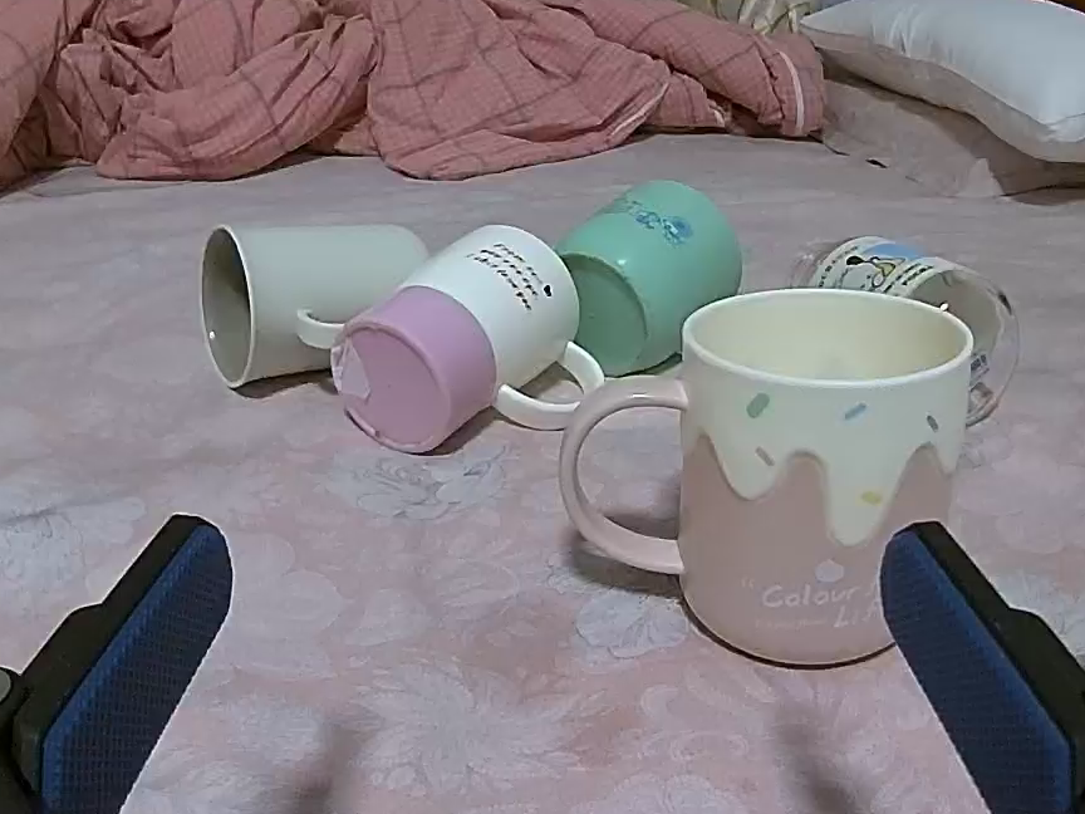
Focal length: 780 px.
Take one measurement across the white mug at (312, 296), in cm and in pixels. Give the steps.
Actual size ≈ 7.4 cm
Opposite edges: (312, 225), (314, 372)
Size in pixels = √((314 − 312)² + (372 − 225)²) = 147 px
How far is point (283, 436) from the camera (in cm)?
32.7
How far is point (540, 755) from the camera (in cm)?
17.0
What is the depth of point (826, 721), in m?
0.175
